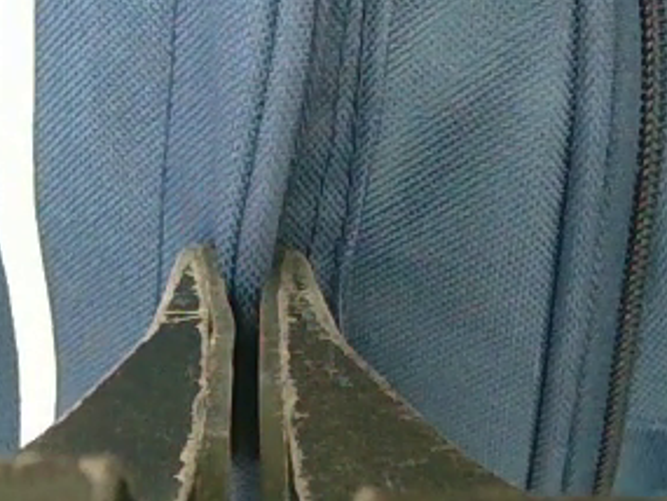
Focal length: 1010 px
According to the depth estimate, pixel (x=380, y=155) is 135 mm from the camera.
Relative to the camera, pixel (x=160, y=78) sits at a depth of 134 mm.
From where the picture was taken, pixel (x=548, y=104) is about 138 mm away.
